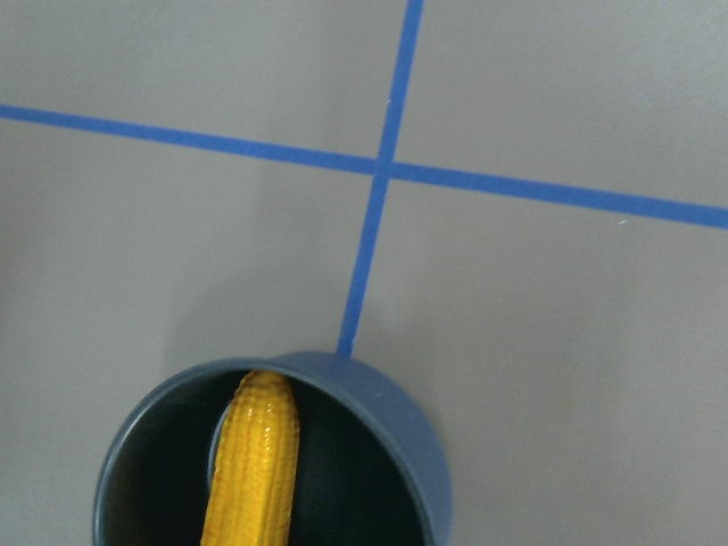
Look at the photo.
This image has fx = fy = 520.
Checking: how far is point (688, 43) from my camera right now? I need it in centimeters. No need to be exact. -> approx. 27cm
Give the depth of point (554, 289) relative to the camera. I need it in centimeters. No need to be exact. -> approx. 28cm
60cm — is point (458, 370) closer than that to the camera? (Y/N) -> Y
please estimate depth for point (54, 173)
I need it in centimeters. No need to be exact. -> approx. 39cm
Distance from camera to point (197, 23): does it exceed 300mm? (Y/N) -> Y
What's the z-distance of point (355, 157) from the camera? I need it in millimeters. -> approx. 319mm
